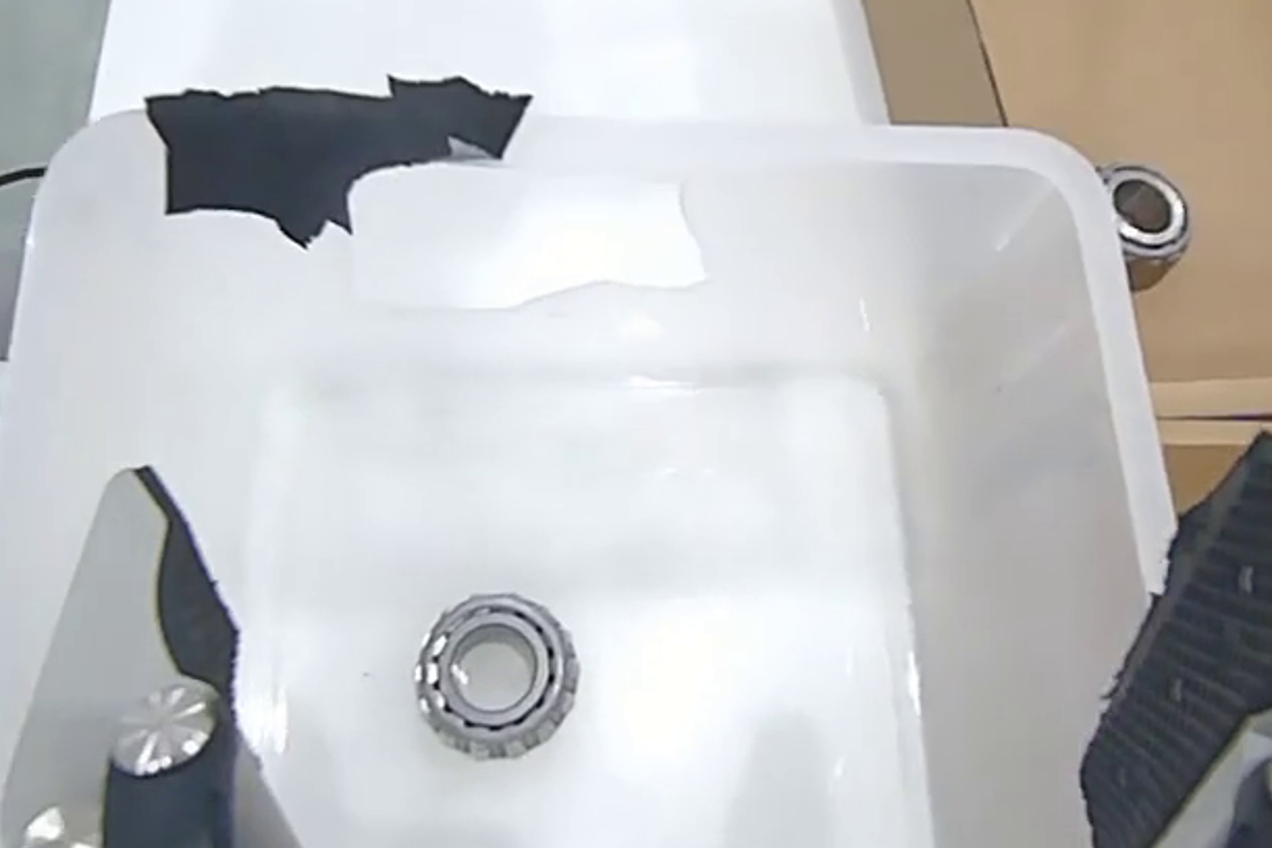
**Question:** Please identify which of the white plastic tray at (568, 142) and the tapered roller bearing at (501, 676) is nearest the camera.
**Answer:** Going with the white plastic tray.

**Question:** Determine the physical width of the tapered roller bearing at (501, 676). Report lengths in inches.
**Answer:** I'd say 1.4 in.

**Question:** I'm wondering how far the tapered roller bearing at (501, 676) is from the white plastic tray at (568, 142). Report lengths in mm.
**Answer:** Roughly 123 mm in a straight line.

